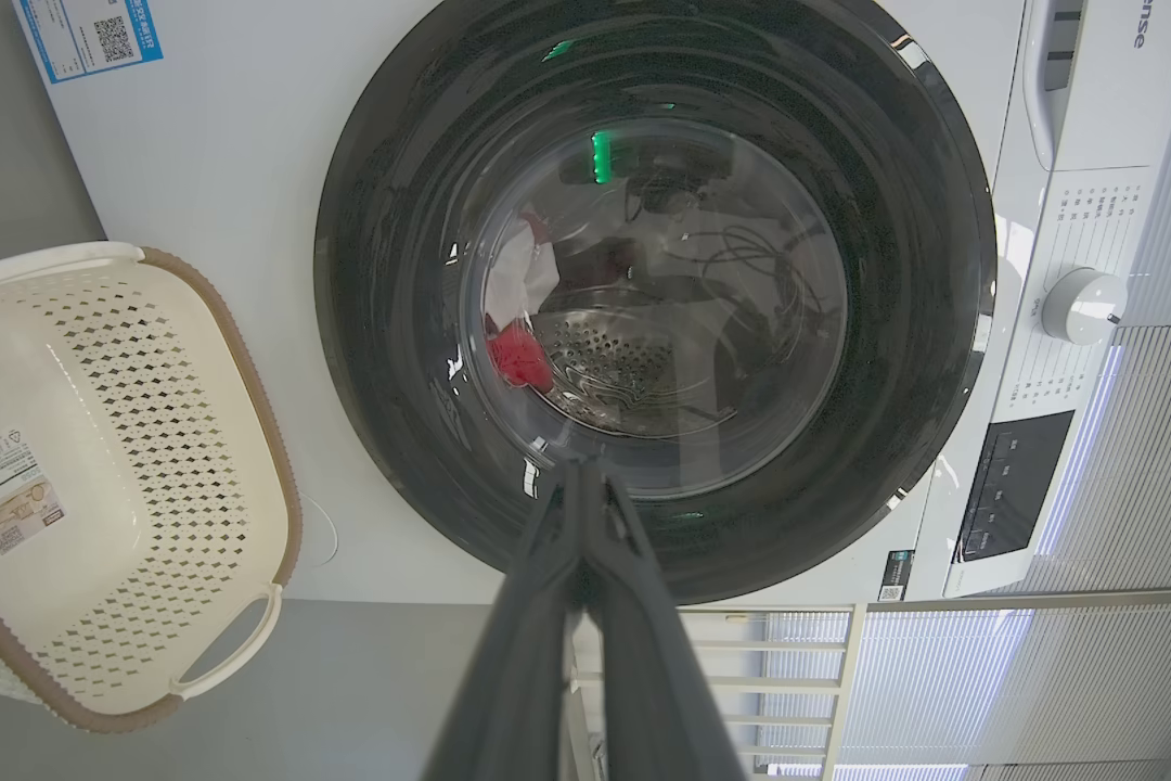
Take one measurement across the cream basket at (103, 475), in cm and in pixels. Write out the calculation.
Actual size ≈ 28.0 cm
Edges: (103, 242), (103, 732)
Size in pixels = 732 - 242 = 490 px
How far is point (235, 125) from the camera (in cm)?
35.6
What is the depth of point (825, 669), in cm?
163.1
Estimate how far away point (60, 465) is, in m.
0.379
